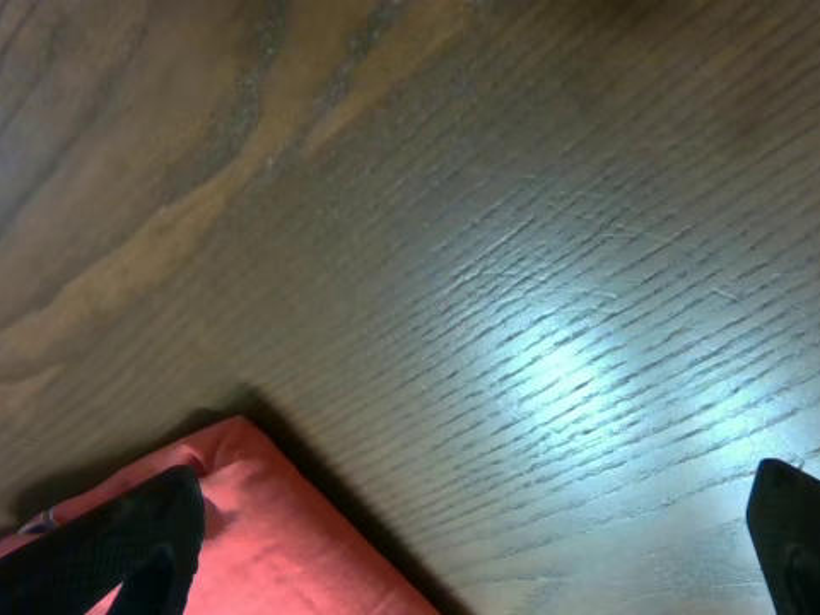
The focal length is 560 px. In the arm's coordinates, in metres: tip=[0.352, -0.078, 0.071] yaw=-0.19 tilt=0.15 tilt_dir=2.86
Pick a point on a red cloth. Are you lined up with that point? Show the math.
Red cloth: pixel (289, 562)
Going straight down, the gripper lands at: (514, 312)
Offset right in the image ≈ -0.078 m
Offset up in the image ≈ -0.098 m
Image right, in the arm's axes = (cos(yaw), sin(yaw)) = (cos(-0.19), sin(-0.19)) = (0.982, -0.189)
Image up, in the arm's axes = (-sin(yaw), cos(yaw)) = (0.189, 0.982)
Move = offset right · image right + offset up · image up = -0.078 · (0.982, -0.189) + (-0.098) · (0.189, 0.982) = (-0.095, -0.081) m
Target = tip + move = (0.352, -0.078) + (-0.095, -0.081) = (0.257, -0.159) m
Length of the move = √((-0.095)² + (-0.081)²) = 0.125 m
Lined up (within 0.02 m)? 0.125 ≥ 0.02, so no
